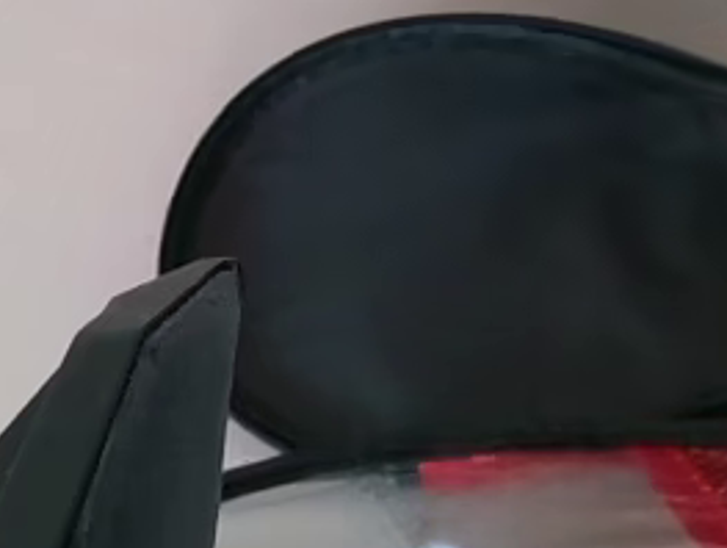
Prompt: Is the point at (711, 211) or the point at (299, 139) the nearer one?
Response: the point at (711, 211)

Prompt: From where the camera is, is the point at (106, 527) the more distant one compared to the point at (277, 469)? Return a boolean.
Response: false

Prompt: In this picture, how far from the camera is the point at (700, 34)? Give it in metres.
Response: around 0.402 m

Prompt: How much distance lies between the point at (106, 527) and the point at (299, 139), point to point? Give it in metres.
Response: around 0.313 m

